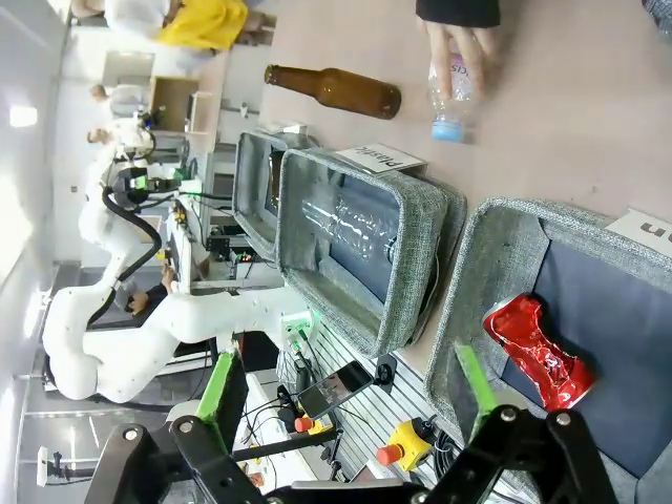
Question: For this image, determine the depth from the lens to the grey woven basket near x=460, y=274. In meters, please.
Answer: 0.325m

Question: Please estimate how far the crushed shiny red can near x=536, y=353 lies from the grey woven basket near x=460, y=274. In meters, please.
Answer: 0.099m

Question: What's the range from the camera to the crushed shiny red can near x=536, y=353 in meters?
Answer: 0.294m

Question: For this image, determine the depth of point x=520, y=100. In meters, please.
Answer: 0.344m

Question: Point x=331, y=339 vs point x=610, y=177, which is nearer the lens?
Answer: point x=610, y=177

